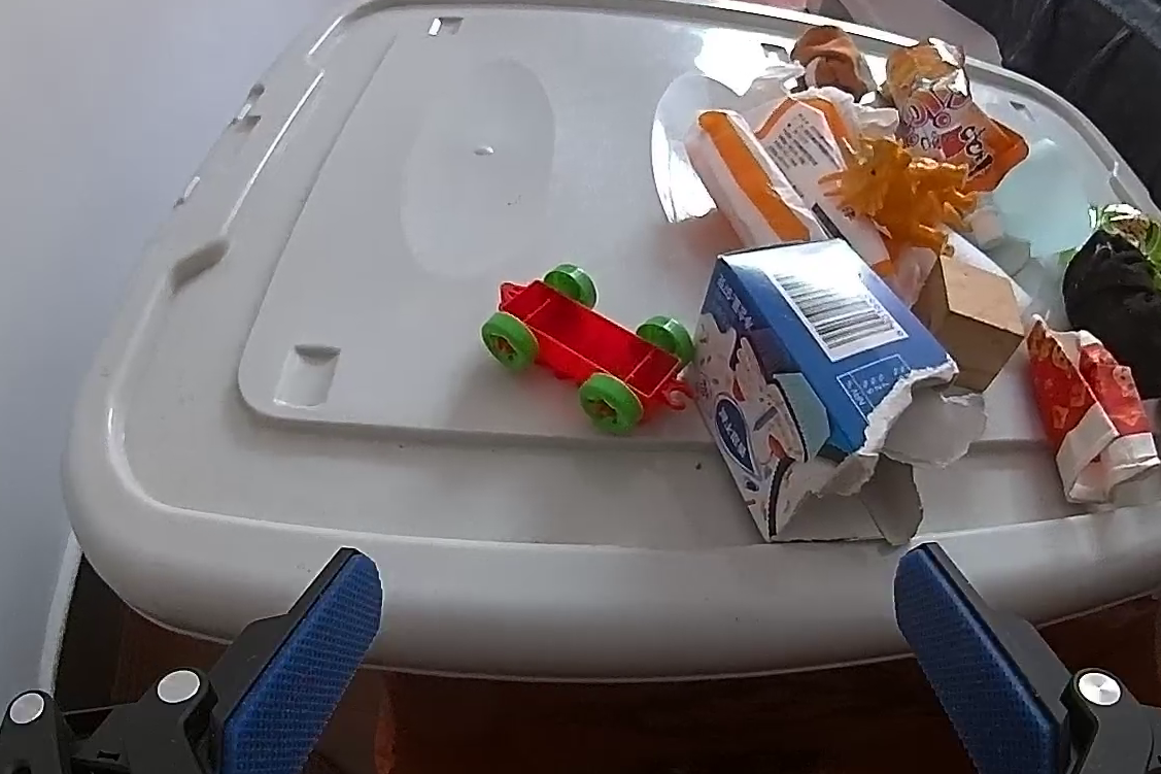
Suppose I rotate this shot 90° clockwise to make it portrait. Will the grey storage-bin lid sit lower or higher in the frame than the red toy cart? higher
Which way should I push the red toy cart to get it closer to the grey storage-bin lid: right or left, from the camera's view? left
